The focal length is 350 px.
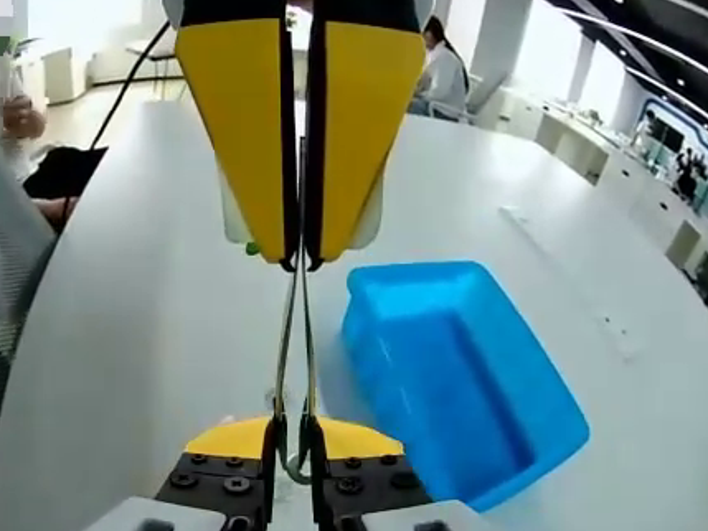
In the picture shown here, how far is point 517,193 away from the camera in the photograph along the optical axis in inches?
22.67

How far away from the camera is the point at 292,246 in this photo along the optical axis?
63 millimetres

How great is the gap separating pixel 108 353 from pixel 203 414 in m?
0.082

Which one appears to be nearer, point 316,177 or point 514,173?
point 316,177

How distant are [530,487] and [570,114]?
10.773 ft

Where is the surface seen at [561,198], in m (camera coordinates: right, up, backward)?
(0.447, 0.137, -0.639)

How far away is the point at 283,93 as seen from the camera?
5.7cm

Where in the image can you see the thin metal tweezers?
[291, 357]

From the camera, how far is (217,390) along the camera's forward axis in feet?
0.635

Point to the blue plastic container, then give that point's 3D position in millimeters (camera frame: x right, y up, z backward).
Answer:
(459,373), at (81, -80, -247)

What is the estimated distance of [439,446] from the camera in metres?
0.198

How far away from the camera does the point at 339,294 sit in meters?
0.286

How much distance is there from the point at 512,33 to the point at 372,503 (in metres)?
4.659

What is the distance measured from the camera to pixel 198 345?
21.5cm

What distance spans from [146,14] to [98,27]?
63.0 centimetres

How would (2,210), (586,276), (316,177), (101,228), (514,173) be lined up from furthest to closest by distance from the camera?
1. (514,173)
2. (586,276)
3. (101,228)
4. (2,210)
5. (316,177)

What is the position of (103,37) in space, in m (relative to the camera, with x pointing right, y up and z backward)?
(-2.795, 2.739, -2.630)

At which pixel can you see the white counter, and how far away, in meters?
[147,324], 0.214 meters

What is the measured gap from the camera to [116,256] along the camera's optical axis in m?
0.254

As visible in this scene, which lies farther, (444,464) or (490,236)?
(490,236)
